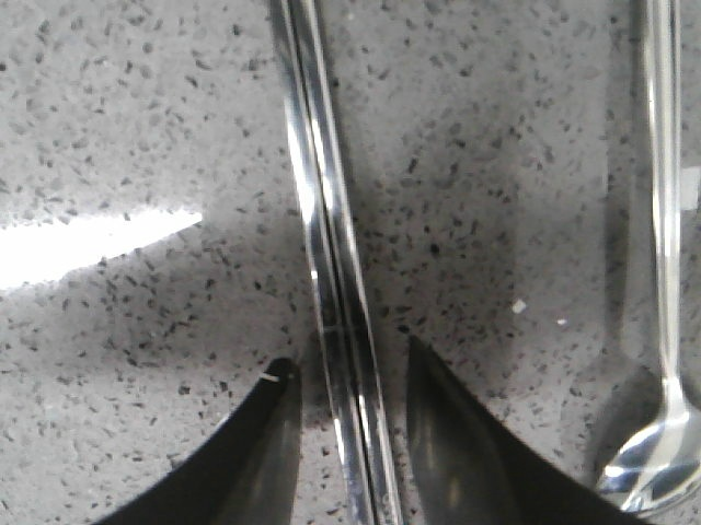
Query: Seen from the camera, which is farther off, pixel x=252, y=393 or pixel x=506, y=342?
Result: Pixel x=506, y=342
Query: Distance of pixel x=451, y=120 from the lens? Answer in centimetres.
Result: Roughly 11.9 cm
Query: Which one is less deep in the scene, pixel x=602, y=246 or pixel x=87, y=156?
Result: Pixel x=87, y=156
